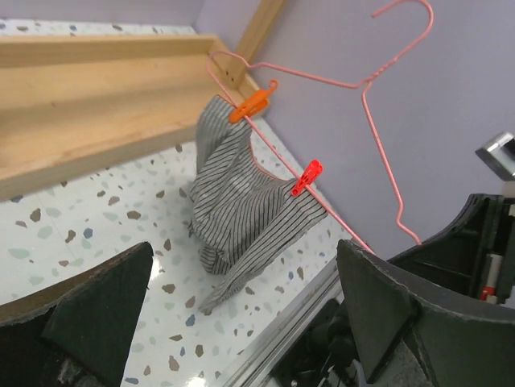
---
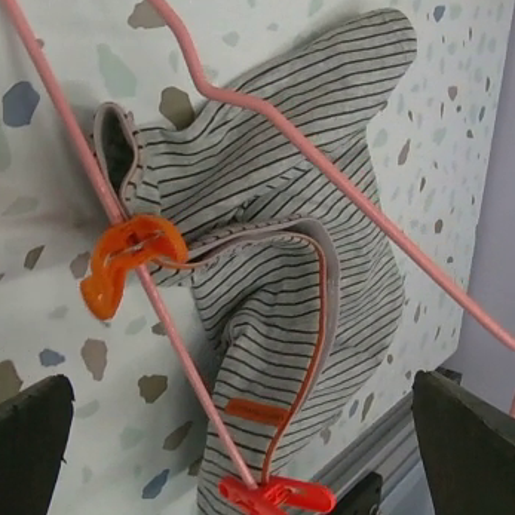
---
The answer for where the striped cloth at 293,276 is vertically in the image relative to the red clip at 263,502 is up.
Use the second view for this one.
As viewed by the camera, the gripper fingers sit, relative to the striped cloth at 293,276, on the left.
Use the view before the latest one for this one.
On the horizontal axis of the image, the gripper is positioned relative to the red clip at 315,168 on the left.
